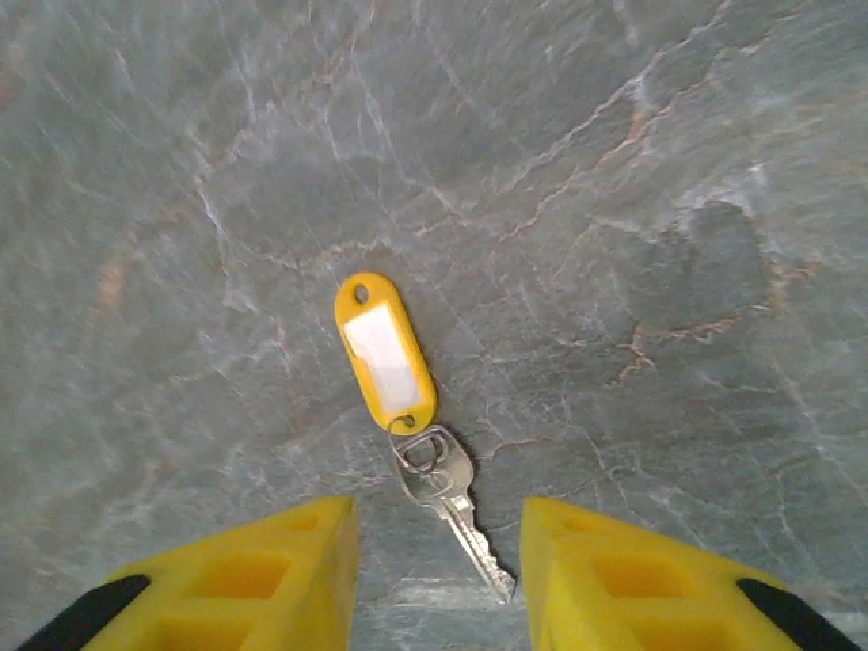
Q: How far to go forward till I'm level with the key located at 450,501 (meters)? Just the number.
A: 0.044
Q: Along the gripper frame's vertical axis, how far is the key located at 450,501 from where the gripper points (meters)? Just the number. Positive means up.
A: -0.039
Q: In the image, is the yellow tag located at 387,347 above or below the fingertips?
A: above
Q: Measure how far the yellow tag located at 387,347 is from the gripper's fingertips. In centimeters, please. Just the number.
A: 6.6
